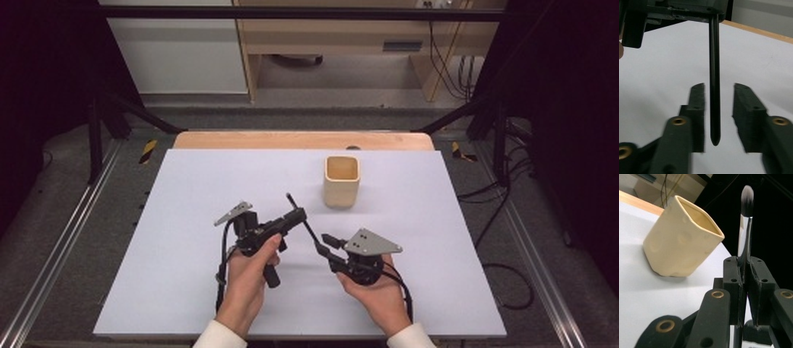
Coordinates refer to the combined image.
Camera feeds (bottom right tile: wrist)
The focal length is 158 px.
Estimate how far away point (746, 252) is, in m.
0.094
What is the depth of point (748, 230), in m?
0.090
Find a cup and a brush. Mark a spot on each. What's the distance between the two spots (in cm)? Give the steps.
Cup: pixel (681, 236), depth ≈ 21.5 cm
Brush: pixel (745, 220), depth ≈ 8.9 cm
Difference across the image ≈ 7.4 cm
Depth difference = 21.5 - 8.9 = 12.6 cm
Straight-line distance = √(difference across the image² + depth difference²) = √(7.4² + 12.6²) = 14.6 cm
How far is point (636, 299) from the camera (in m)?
0.198
